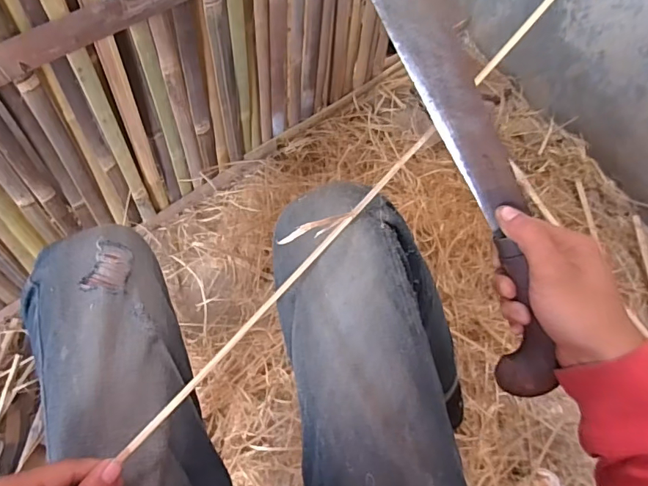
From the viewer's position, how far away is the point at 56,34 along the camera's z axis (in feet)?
1.688

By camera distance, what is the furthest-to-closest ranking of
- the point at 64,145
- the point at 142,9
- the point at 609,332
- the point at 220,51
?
1. the point at 220,51
2. the point at 64,145
3. the point at 142,9
4. the point at 609,332

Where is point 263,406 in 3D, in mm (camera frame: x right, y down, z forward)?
(-104, 265, 770)

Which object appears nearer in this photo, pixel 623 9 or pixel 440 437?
pixel 440 437

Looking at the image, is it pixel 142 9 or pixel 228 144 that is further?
pixel 228 144

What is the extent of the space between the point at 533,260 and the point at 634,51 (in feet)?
2.926

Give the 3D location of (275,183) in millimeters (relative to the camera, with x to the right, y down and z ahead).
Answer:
(-110, -132, 1006)

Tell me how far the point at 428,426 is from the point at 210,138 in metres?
0.665

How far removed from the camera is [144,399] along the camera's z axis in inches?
15.75

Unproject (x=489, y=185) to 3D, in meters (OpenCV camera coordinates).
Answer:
(0.130, -0.048, 0.390)

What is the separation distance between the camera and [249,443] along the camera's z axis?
741 millimetres

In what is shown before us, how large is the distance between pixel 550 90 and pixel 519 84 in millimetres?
84

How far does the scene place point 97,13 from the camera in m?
0.532

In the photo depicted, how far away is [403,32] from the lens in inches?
14.54

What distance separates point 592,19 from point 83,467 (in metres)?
1.229

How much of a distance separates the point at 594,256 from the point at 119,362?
1.276ft

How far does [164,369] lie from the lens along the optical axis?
42.3 centimetres

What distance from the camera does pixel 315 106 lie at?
106.1 cm

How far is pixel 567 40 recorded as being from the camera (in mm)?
1122

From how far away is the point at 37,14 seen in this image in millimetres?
499

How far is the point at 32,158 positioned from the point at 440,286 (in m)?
0.735

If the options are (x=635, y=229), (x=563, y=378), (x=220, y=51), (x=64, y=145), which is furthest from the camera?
(x=635, y=229)

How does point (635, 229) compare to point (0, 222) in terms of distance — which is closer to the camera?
point (0, 222)
